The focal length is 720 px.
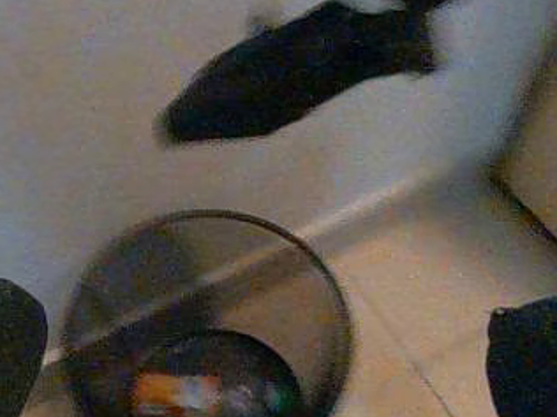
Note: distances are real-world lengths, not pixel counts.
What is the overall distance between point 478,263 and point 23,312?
88.9cm

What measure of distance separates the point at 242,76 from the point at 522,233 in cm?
80.9

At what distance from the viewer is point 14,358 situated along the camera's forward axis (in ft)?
0.29

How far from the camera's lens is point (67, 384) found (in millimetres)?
614

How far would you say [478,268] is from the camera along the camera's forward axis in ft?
3.05

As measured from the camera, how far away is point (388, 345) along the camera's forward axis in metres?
0.88

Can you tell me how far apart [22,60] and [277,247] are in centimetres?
33.0

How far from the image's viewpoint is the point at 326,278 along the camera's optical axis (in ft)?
2.14

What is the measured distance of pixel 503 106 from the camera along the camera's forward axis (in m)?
0.92

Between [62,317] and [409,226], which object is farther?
[409,226]

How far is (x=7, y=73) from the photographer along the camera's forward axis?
0.47 meters

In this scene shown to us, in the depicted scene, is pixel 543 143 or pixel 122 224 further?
pixel 543 143

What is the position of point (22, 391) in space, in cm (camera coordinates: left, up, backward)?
(3.4, -2.5, -9.2)

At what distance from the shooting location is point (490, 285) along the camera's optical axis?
922mm

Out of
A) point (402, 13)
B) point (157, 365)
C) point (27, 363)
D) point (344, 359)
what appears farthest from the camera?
point (157, 365)

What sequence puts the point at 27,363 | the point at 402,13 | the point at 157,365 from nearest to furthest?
the point at 27,363 → the point at 402,13 → the point at 157,365

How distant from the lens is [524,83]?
90.5 centimetres

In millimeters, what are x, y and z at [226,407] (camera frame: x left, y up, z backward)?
(60, -231, -817)

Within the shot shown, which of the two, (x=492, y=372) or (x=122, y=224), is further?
(x=122, y=224)

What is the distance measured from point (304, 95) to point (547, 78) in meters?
0.73

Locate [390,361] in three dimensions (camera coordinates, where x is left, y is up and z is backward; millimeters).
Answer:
(-132, -184, -867)

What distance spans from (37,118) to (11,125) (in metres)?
0.02

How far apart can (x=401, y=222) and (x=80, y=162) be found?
1.628 feet
